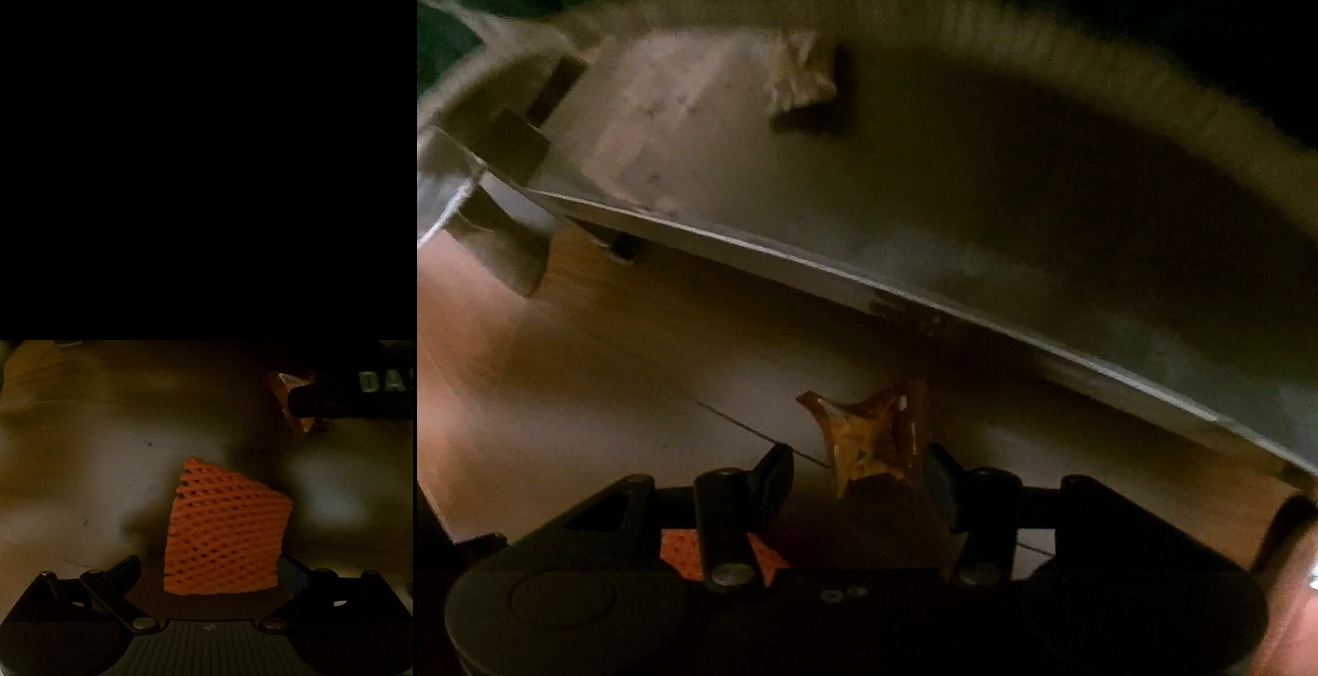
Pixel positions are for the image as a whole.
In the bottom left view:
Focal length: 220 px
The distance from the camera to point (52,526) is 152 mm.
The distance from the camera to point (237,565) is 139 mm.
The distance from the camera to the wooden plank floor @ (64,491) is 149 mm.
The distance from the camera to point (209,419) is 151 mm.
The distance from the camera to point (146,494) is 154 mm.
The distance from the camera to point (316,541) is 168 mm.
